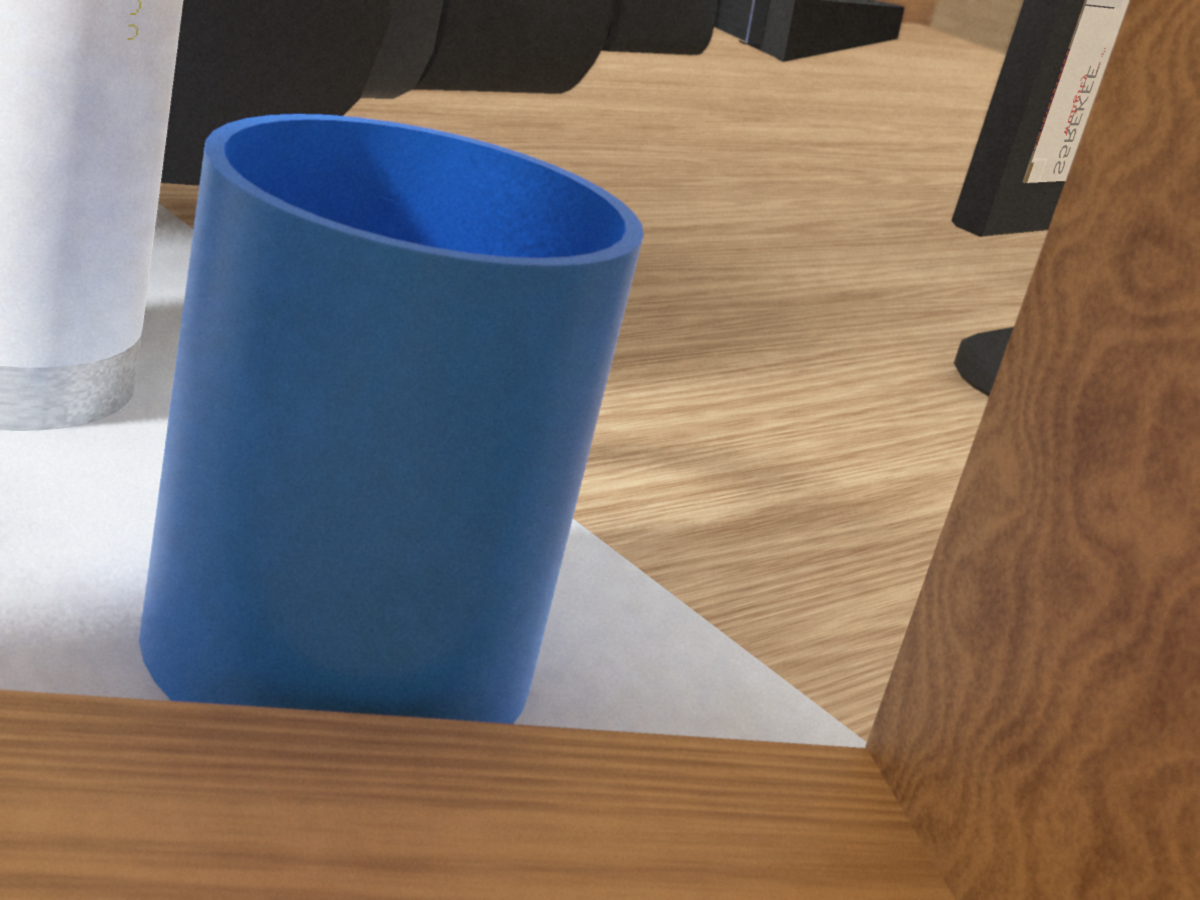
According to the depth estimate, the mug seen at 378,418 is 24.4 centimeters from the camera.
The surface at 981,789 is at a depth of 24.7 centimeters.
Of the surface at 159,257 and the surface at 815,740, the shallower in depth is the surface at 815,740.
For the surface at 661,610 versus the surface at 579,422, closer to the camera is the surface at 579,422.
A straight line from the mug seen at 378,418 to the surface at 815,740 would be 11.7 centimeters long.
